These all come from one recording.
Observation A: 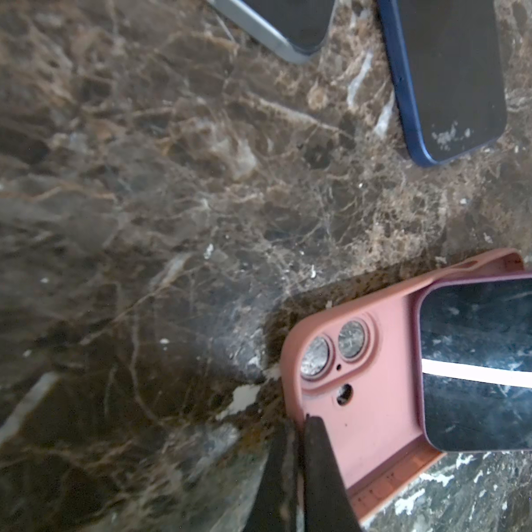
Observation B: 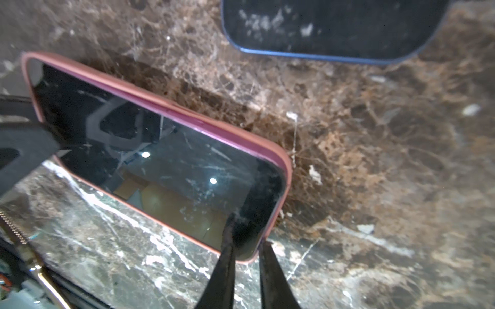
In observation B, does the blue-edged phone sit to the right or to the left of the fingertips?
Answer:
right
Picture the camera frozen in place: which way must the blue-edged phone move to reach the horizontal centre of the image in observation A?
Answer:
left
